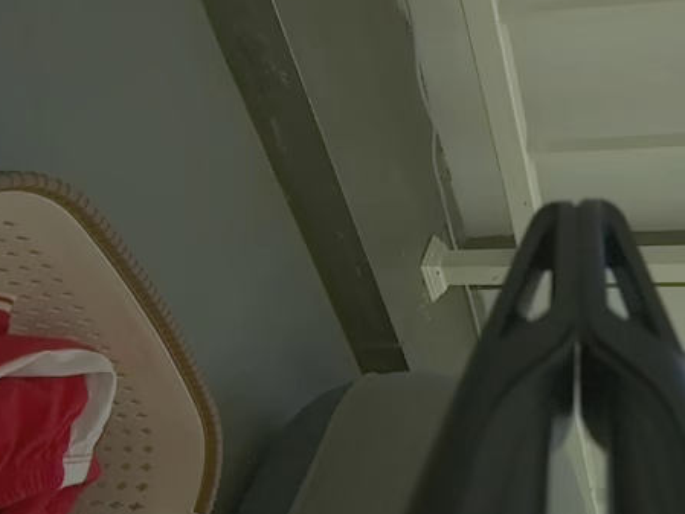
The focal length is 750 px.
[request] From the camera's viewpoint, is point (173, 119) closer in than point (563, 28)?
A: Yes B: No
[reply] A
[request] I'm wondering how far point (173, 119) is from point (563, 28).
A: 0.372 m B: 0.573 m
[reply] B
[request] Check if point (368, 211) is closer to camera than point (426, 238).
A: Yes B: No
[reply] A
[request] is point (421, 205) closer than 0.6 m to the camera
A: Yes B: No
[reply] B
